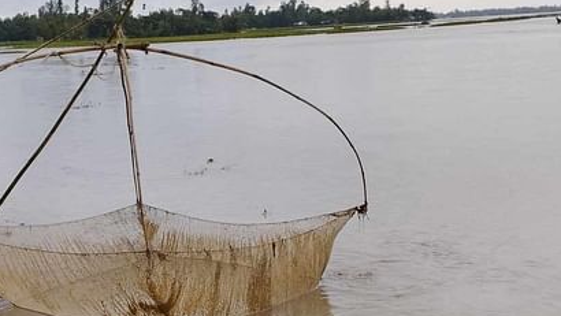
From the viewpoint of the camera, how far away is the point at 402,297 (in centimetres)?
470

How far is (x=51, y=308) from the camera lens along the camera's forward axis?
3.87 m

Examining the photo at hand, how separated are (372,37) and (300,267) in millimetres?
48553

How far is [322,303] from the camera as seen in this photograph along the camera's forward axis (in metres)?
4.55

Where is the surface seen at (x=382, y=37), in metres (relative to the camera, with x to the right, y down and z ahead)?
(5.96, -7.11, 50.81)

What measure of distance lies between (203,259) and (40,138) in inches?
334

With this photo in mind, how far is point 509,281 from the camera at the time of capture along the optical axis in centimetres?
502

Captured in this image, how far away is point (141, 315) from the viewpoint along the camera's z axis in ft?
12.4

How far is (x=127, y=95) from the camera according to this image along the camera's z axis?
348 cm

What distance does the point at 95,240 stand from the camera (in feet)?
13.7

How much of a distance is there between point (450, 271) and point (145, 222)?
2149 millimetres

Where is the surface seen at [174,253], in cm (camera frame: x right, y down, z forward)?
(-48, 44, 378)

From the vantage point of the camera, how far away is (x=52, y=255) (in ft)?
12.4

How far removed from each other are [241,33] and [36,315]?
68.3m

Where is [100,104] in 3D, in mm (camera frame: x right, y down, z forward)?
(-3606, -1075, 16564)

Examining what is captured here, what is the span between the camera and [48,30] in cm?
5170

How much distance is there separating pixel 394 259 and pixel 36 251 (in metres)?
2.50
